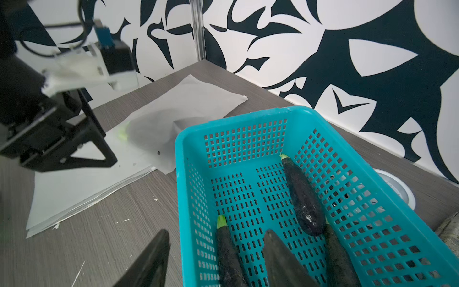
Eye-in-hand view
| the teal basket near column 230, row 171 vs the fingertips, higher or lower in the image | higher |
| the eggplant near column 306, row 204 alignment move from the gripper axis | right: 0.135 m; down: 0.105 m |
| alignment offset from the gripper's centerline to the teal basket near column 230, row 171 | right: 0.017 m; down: 0.112 m |
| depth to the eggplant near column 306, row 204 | 0.255 m |
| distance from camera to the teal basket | 0.342 m |
